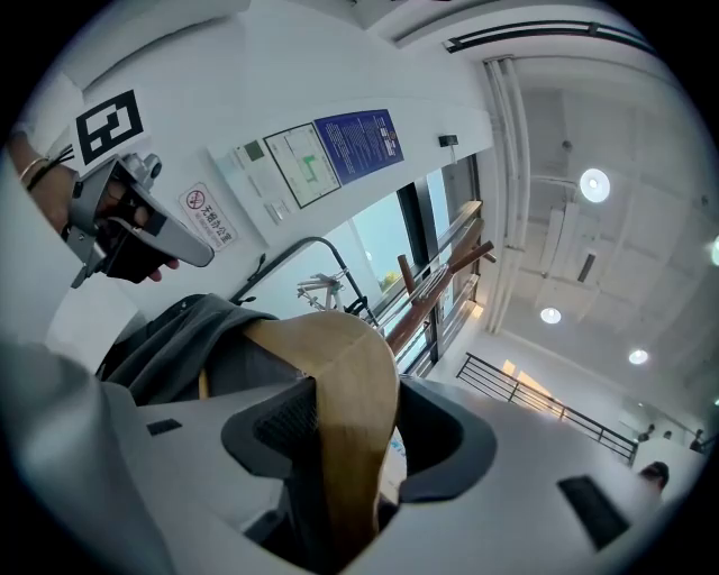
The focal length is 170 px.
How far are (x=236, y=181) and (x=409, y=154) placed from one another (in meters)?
0.900

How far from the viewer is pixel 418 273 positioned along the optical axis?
1.693 m

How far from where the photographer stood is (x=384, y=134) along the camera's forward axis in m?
0.669

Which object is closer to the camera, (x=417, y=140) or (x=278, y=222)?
(x=278, y=222)

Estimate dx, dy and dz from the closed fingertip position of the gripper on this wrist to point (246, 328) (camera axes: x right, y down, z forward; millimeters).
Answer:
(-91, -21, 22)

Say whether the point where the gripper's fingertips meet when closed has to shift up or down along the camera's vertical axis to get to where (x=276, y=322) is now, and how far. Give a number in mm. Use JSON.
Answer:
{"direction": "up", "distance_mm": 29}

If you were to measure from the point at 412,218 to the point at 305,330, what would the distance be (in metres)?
1.625

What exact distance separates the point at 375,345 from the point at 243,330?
117 mm

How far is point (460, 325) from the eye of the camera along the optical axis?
378.9 cm

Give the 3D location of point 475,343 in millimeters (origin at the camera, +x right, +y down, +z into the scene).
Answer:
(3282, 1488, 4181)

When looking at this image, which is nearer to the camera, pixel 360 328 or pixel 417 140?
pixel 360 328

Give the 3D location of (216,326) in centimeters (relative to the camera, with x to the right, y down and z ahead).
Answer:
(-13.1, 3.2, 12.5)

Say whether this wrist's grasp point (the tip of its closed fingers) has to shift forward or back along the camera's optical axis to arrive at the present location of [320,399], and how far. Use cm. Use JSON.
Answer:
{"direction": "back", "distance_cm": 2.1}

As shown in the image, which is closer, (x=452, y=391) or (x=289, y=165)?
(x=452, y=391)

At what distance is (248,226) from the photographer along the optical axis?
0.517 meters

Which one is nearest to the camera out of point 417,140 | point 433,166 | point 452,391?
point 452,391

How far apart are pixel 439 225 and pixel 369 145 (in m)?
1.820

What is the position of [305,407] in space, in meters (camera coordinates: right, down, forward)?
(-0.029, 0.060, 0.075)

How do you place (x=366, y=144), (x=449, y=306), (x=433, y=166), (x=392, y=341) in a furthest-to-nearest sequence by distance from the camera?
(x=449, y=306), (x=433, y=166), (x=366, y=144), (x=392, y=341)

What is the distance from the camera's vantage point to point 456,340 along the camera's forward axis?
3728mm

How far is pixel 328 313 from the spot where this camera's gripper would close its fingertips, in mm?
40

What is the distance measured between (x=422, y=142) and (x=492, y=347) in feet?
17.011

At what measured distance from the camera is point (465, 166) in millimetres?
2122

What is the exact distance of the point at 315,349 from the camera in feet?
0.327

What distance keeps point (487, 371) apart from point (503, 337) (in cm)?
114.7

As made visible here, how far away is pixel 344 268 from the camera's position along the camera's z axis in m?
0.769

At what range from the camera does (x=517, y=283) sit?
10.153 ft
